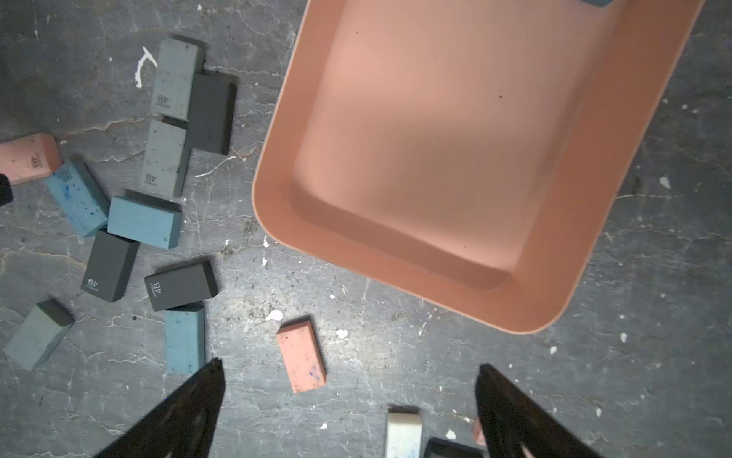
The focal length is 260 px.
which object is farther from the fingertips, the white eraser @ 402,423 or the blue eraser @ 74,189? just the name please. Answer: blue eraser
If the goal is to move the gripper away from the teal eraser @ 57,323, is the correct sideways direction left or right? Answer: right
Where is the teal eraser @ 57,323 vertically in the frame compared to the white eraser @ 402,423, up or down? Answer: up
